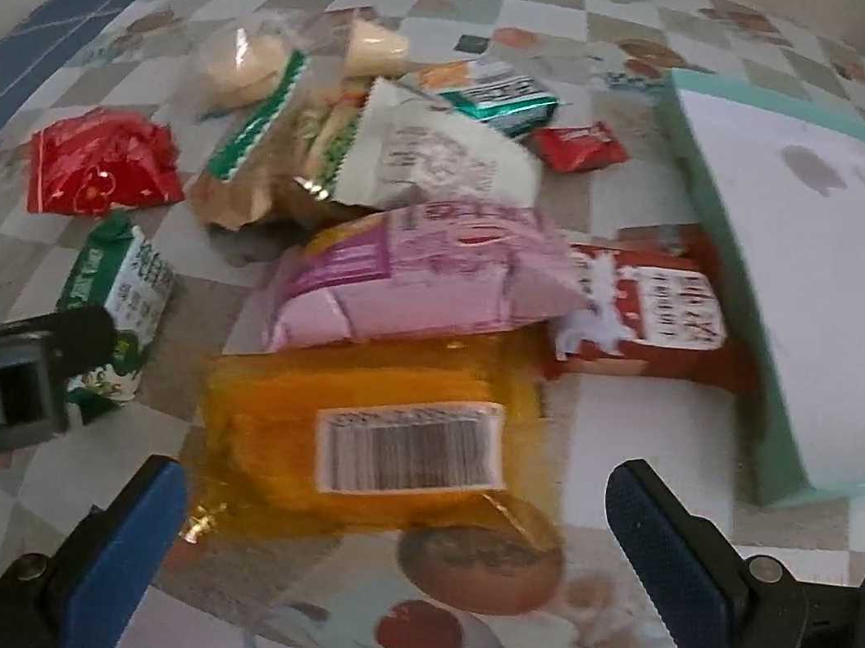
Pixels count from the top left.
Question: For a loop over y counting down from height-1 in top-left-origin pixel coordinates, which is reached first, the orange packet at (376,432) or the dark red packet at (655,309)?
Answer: The orange packet

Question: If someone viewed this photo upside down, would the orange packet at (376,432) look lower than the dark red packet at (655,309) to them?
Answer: No

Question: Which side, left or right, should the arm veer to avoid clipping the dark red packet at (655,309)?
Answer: Left

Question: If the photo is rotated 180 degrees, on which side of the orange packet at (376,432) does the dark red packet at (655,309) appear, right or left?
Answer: Left

